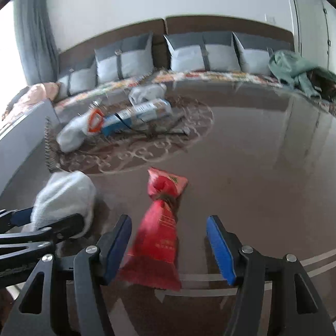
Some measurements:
> Guess how far pixel (154, 298) is from the lens.
A: 0.280m
B: 0.093m
C: 0.194m
D: 0.134m
B
> I want to know how far the red packet at (158, 227) is from the camera.
A: 0.231m
B: 0.504m
C: 0.106m
C
> Find the depth of pixel (206, 138).
A: 0.378m
B: 0.150m
C: 0.238m
C
> Please report the distance between the lens and pixel (173, 281).
A: 0.086m
B: 0.181m
A
> Pixel (154, 298) is how far from the red packet at (158, 227)?
A: 0.260m
B: 0.029m
C: 0.126m
D: 0.061m
D
> Quick one: pixel (273, 161) or pixel (89, 151), which is farther out from the camera?
A: pixel (89, 151)
B: pixel (273, 161)
A
